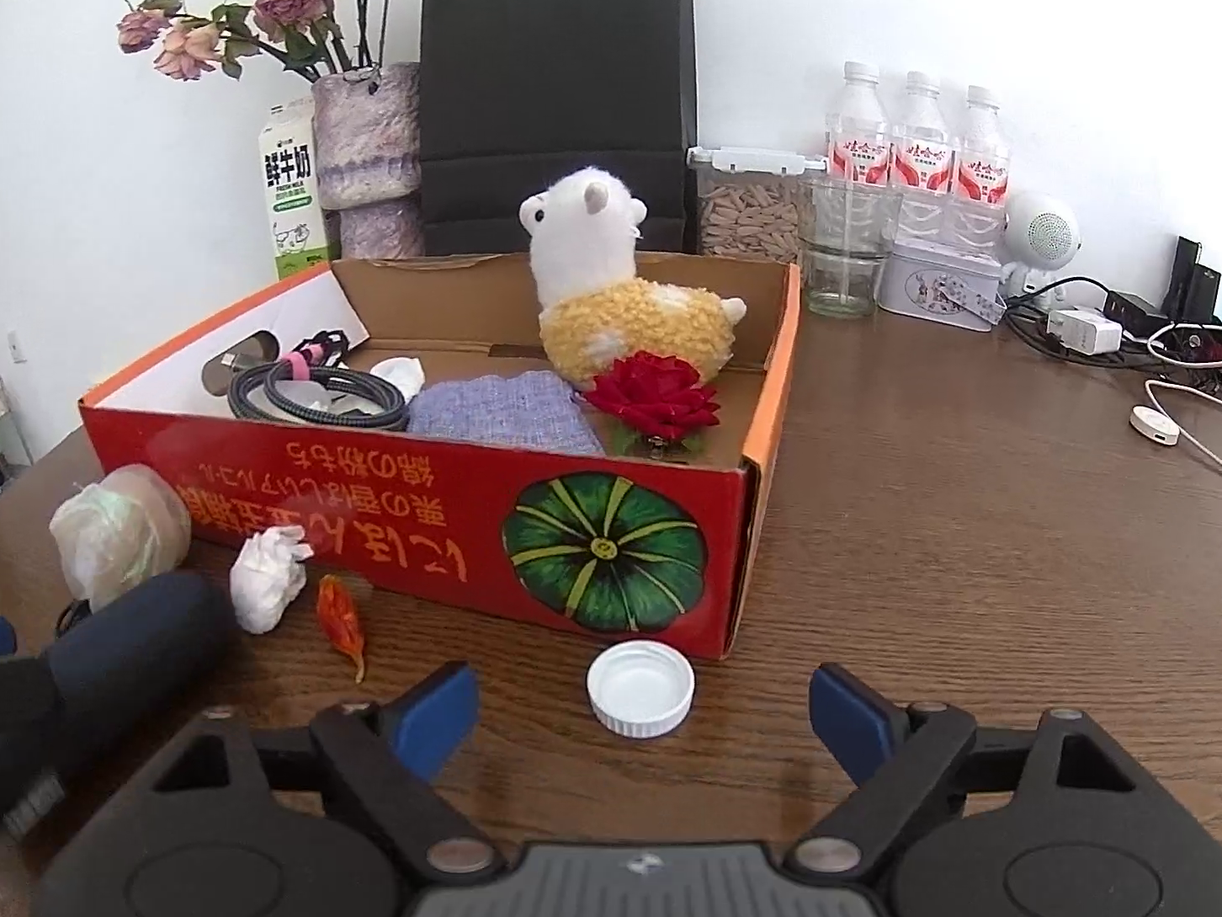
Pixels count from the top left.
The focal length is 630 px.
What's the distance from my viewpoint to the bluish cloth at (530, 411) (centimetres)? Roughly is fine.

31 centimetres

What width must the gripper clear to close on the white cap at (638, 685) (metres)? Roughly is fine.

0.03 metres

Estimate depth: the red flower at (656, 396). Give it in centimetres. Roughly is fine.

28 centimetres

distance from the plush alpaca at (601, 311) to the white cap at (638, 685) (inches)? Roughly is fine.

8 inches

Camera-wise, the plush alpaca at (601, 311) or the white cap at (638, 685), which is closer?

the white cap

